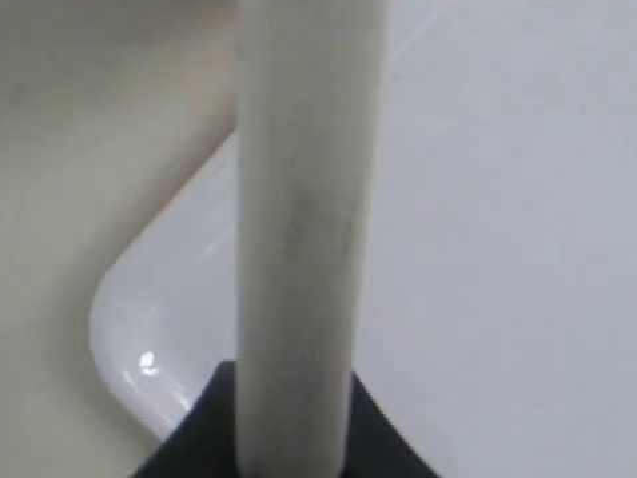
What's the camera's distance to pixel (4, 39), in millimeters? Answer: 184 mm
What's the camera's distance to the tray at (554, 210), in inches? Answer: 7.4 in
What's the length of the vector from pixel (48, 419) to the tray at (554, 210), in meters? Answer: 0.166 m
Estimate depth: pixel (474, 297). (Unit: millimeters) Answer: 194 mm
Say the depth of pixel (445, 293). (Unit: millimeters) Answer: 194 mm
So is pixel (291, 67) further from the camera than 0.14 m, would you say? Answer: no
